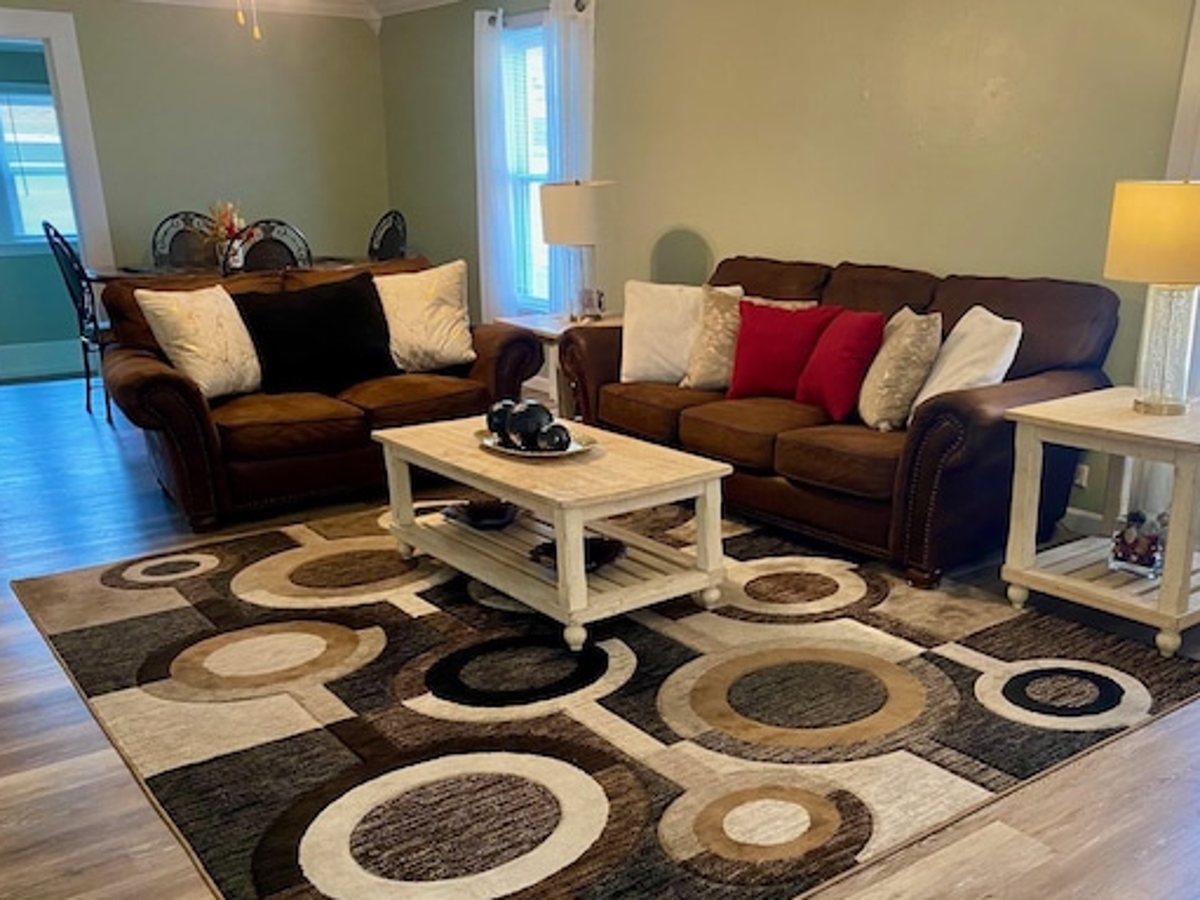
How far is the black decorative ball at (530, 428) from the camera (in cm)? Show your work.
Edges: (530, 401), (530, 450)
Physical span ~ 14.9 cm
Span in pixels = 450 - 401 = 49 px
Focal length ~ 1130 px
Distance from the camera = focal length * physical span / span in pixels = 1130 * 14.9 / 49 = 343.6 cm
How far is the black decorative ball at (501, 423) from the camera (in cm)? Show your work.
Edges: (507, 399), (503, 447)
Physical span ~ 15.0 cm
Span in pixels = sqrt((507 - 503)**2 + (447 - 399)**2) = 48 px
Distance from the camera = focal length * physical span / span in pixels = 1130 * 15.0 / 48 = 353.1 cm
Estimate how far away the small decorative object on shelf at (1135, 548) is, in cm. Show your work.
Edges: (1140, 510), (1140, 576)
Physical span ~ 20.5 cm
Span in pixels = 576 - 510 = 66 px
Distance from the camera = focal length * physical span / span in pixels = 1130 * 20.5 / 66 = 351.0 cm
